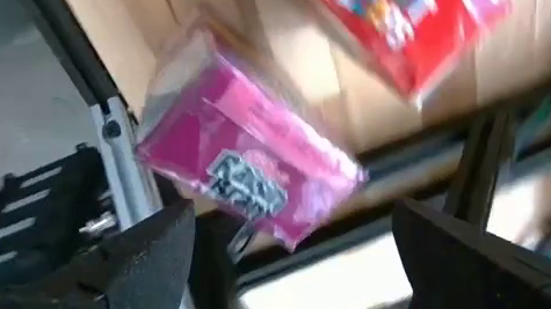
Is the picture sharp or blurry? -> The picture is quite blurry, so the printing on the packages is hard to read.
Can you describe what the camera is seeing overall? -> A shiny pink package with dark lettering lies on a light wooden surface, with part of a red package near the top edge. Dark gripper parts reach in from the bottom corners, and there are dark bars and a metallic strip around the surface.
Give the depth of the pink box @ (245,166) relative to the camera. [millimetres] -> ~116 millimeters
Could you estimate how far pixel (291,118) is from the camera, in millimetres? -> ~113 millimeters
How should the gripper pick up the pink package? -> Grip it gently by its sides, since the shiny wrapping could crumple or slip.
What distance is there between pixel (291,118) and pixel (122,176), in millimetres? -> ~136 millimeters
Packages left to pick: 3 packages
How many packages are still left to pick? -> 3 packages
